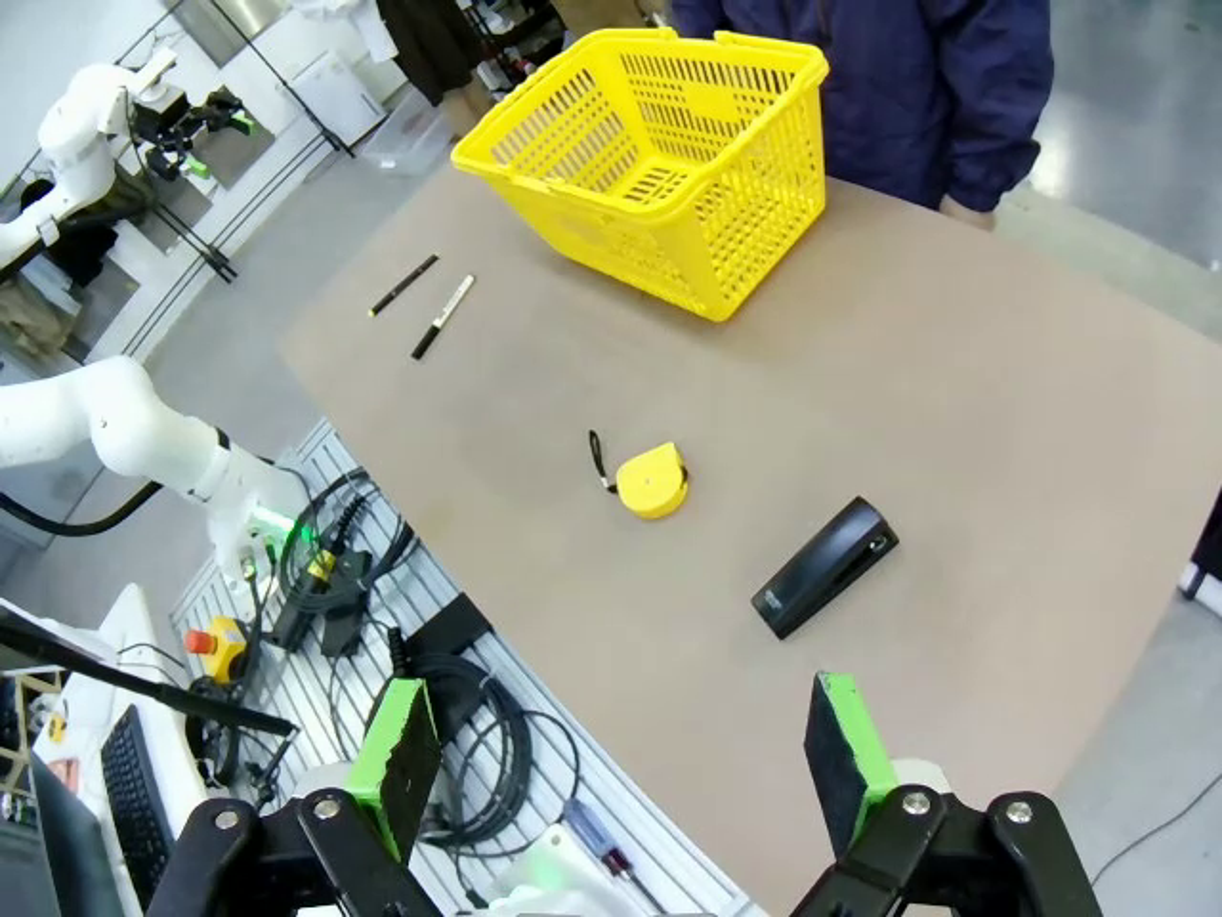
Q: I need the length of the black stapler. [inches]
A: About 4.3 inches.
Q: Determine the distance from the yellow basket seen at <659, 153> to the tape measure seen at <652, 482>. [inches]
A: About 18.9 inches.
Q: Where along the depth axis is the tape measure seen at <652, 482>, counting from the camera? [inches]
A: About 23.3 inches.
